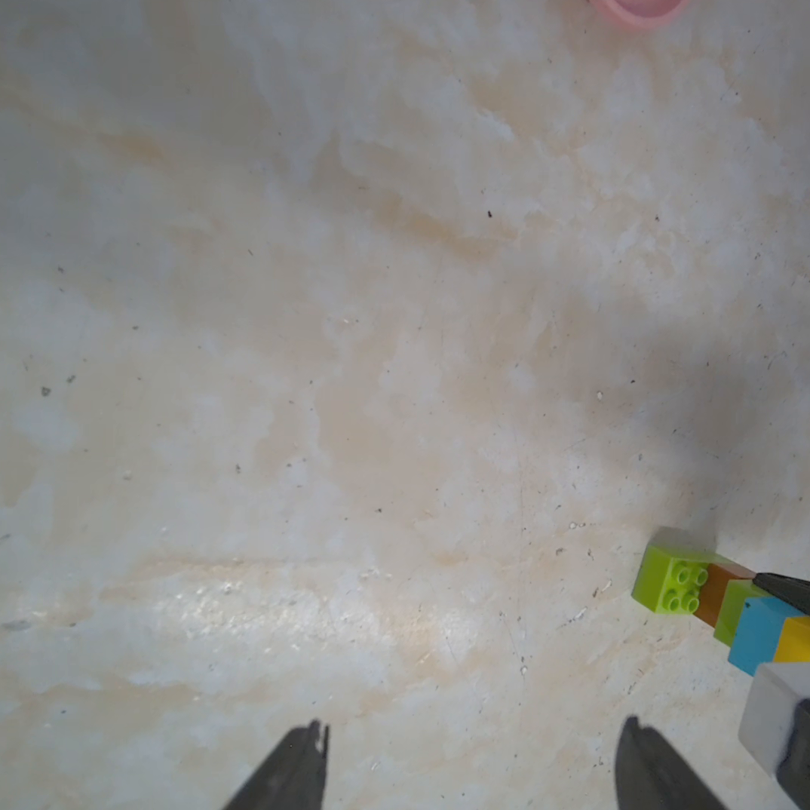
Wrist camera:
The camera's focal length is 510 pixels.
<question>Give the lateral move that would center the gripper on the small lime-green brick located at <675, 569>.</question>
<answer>right 12.1 centimetres</answer>
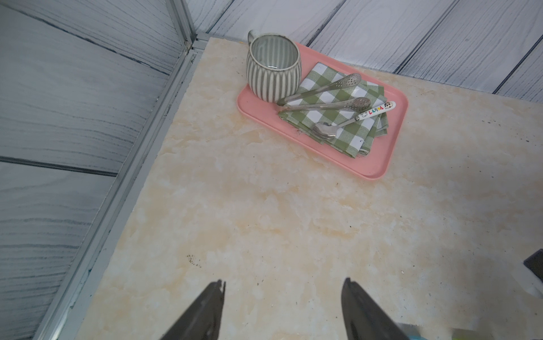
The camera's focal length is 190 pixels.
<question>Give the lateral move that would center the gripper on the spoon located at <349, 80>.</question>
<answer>right 14.5 centimetres</answer>
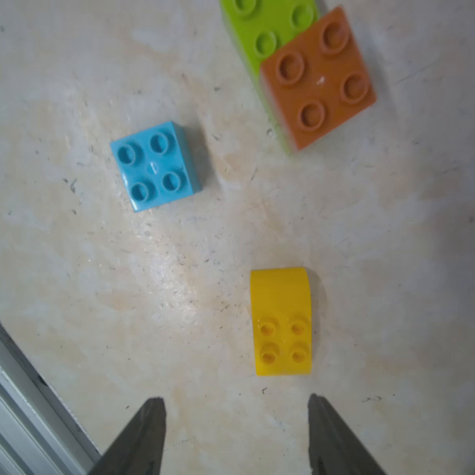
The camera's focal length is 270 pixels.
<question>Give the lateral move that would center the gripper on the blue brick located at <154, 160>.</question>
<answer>left 3.9 centimetres</answer>
